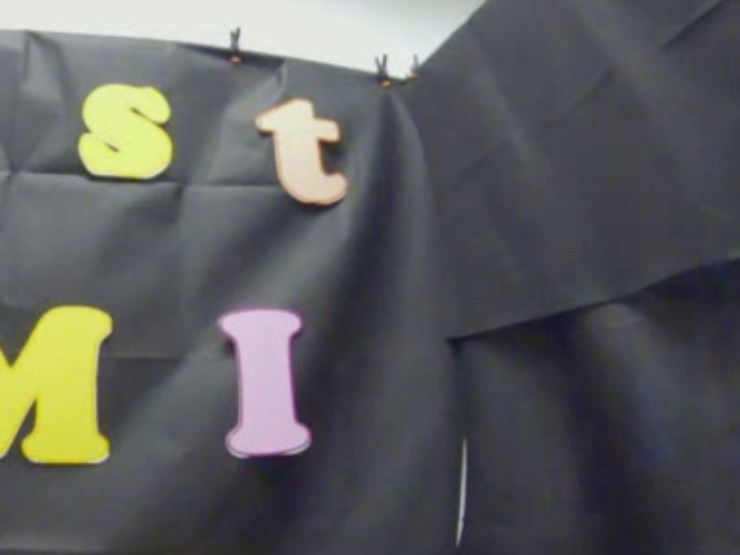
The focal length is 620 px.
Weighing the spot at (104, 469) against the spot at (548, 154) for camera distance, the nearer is the spot at (104, 469).
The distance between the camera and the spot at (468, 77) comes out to 1.351 m.
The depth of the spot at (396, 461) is 1.159 m.
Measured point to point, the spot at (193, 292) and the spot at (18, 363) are 0.351 m apart.
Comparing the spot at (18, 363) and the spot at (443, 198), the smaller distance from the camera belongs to the spot at (18, 363).
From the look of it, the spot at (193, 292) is 1.098 m from the camera.
